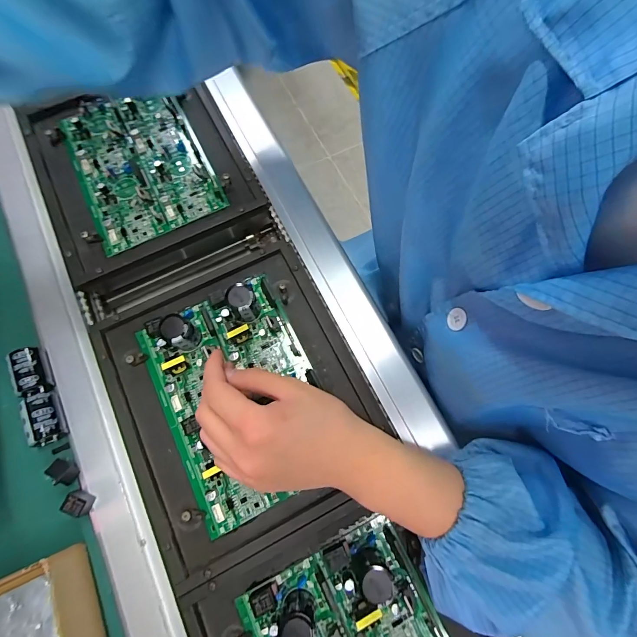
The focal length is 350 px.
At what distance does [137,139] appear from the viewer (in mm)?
441

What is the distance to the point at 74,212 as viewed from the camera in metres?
0.456

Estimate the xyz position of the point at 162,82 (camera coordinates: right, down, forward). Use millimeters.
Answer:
(-149, -225, 333)

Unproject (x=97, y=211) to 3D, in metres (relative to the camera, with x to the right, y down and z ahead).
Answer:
(-0.264, -0.127, 0.416)

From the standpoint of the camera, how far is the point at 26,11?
0.785ft

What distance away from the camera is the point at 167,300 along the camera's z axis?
0.378 m

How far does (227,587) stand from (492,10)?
17.43 inches

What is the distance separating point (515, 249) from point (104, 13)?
334 mm

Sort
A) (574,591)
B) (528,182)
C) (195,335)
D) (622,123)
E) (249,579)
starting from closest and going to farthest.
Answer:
(622,123) < (528,182) < (574,591) < (249,579) < (195,335)

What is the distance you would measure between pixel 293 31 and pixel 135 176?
24.4cm

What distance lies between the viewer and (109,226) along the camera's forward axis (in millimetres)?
407

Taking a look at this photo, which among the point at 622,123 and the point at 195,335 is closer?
the point at 622,123

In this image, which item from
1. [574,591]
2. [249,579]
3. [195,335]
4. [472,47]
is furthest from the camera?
[195,335]

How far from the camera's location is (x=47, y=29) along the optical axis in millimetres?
250

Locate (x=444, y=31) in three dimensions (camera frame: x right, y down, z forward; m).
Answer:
(0.073, -0.168, 0.204)

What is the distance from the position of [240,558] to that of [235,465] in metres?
0.141

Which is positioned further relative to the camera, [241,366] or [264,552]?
[241,366]

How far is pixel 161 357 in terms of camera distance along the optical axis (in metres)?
0.371

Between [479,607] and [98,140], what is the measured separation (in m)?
0.614

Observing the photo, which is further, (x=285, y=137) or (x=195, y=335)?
(x=285, y=137)

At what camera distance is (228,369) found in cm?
27.4

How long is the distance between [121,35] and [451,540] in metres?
0.451

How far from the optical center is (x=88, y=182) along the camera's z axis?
42.7cm
